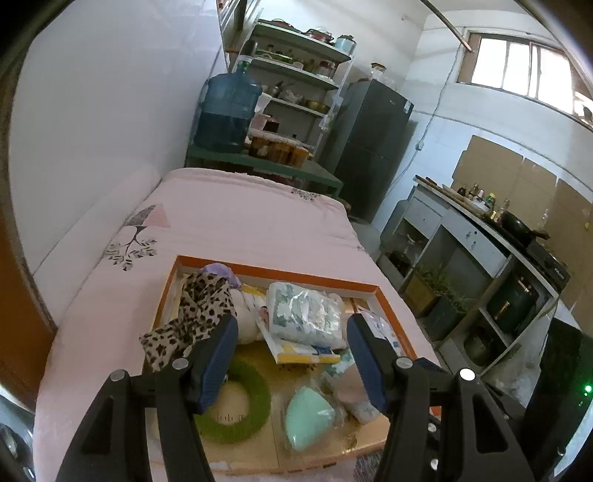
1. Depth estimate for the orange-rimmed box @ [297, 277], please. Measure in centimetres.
About 30.2 cm.
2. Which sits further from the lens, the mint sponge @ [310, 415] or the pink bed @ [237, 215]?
The pink bed.
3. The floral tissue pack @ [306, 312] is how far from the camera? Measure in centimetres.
About 20.7 cm.
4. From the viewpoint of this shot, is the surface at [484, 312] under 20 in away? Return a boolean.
False
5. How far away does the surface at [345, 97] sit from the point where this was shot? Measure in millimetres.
About 1910 mm.
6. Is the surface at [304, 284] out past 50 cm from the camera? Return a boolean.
False
